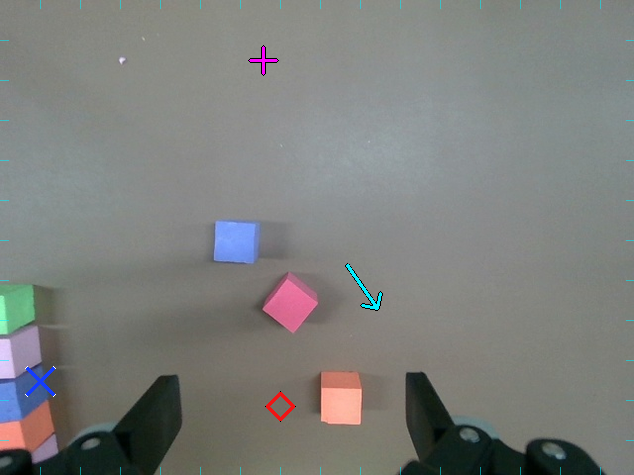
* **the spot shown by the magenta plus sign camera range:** 0.580 metres
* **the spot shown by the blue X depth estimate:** 0.618 metres
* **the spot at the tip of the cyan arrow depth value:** 0.628 metres
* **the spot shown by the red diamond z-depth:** 0.644 metres
